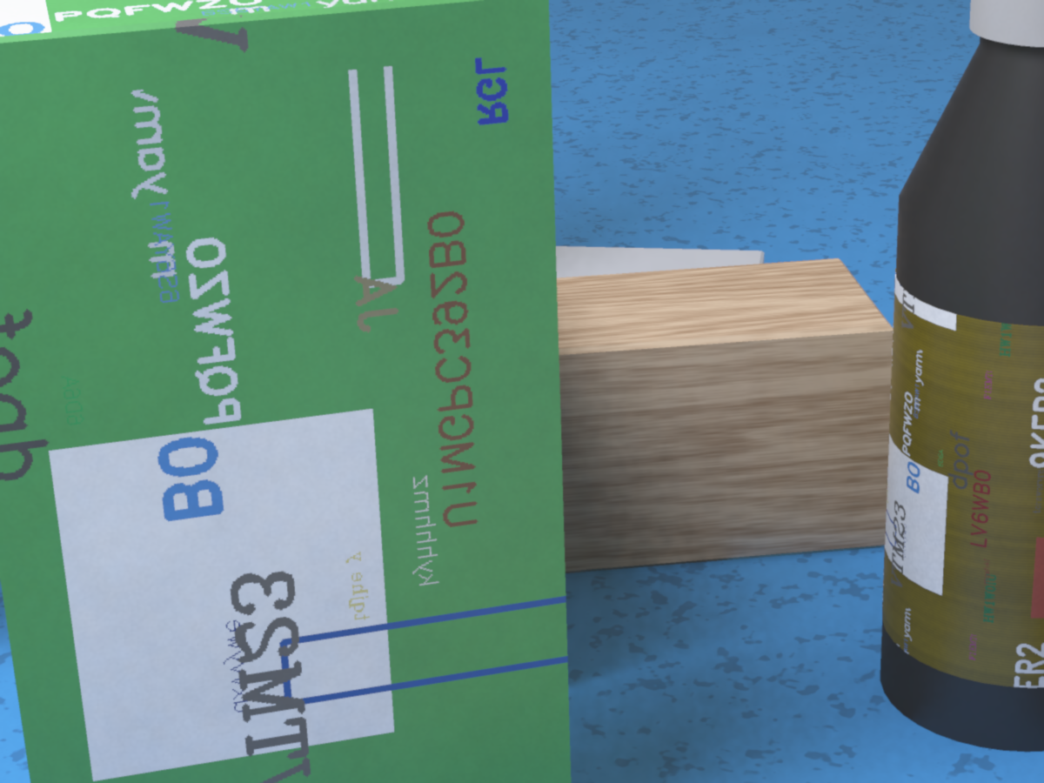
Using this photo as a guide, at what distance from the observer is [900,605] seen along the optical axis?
1.400ft

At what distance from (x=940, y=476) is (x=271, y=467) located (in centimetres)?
14.2

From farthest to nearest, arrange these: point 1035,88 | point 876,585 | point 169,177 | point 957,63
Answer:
point 957,63 > point 876,585 > point 1035,88 > point 169,177

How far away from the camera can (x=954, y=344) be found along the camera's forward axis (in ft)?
1.29

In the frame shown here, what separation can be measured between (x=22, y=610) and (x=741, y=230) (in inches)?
16.94

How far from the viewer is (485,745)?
361 mm

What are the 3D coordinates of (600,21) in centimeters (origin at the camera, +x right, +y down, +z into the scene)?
(3.8, -18.0, 101.7)

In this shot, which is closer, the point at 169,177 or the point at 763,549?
the point at 169,177

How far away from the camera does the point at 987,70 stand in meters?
0.39

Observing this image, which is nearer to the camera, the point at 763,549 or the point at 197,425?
the point at 197,425

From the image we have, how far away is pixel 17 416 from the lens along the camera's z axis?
31.8 cm

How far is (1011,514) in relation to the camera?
0.40m

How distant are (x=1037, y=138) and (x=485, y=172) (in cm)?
11.5

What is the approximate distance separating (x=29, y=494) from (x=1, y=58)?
6.8cm

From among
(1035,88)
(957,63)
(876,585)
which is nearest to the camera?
(1035,88)

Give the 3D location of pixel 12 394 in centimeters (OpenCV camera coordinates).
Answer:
(-7.7, 0.0, 31.7)

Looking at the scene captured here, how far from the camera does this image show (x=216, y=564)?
336 millimetres

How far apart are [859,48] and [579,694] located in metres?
0.57

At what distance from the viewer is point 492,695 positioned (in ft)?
1.17

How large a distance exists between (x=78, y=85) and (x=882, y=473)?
25.1 centimetres

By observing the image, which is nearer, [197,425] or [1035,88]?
[197,425]

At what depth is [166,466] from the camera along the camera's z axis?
0.33 metres

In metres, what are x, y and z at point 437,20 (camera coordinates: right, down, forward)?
(-0.013, -0.055, 0.311)
